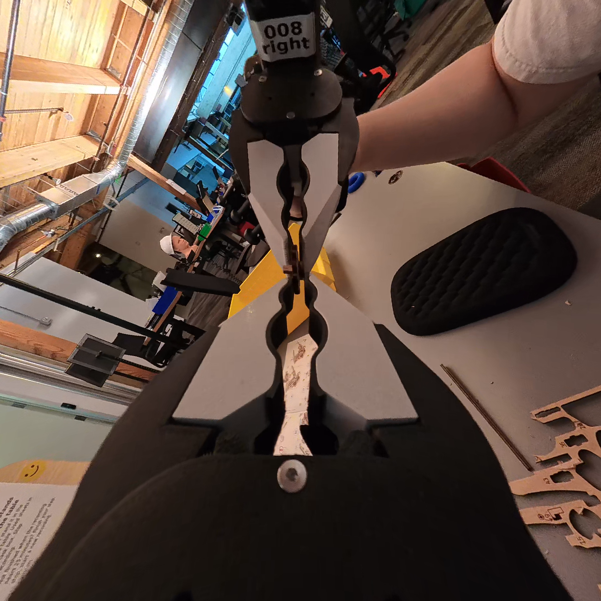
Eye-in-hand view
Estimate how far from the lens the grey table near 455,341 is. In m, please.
0.285 m or so.

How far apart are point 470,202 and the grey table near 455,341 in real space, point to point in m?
Approximately 0.215 m.

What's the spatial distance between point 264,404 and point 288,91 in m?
Straight line: 0.207 m.

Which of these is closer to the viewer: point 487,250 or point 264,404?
I'd say point 264,404.

